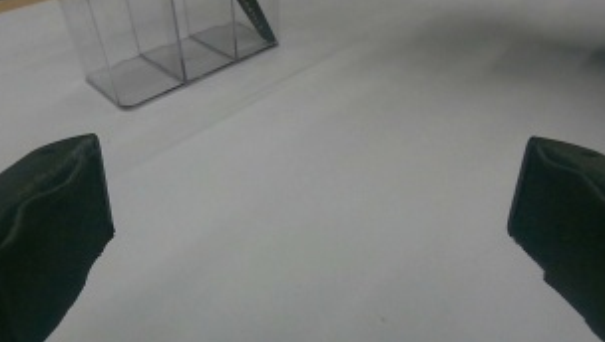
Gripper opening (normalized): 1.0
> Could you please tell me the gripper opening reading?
It is 1.0 (normalized).
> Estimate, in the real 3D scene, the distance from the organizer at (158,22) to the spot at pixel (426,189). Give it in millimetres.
169 millimetres.
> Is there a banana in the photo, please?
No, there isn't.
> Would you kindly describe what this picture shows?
Two dark gripper fingers are held open over a white surface, with a clear divided container near the top left.
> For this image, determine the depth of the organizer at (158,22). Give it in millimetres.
236 millimetres.
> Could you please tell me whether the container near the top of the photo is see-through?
Yes, the container is see-through.
